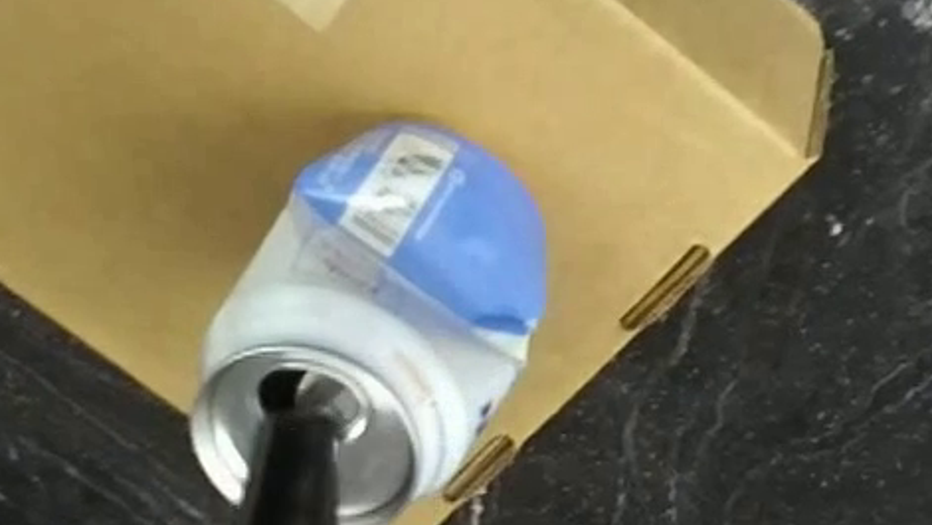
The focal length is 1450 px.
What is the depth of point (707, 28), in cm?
39.5
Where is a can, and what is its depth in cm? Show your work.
Location: (384, 306)
Endpoints: (252, 261), (495, 406)
Size in pixels = sqrt((495 - 252)^2 + (406 - 261)^2) = 283 px
True size: about 6.6 cm
Distance = focal length * true size / size in pixels = 1450 * 6.6 / 283 = 33.8 cm
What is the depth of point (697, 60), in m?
0.38
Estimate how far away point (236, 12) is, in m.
0.40
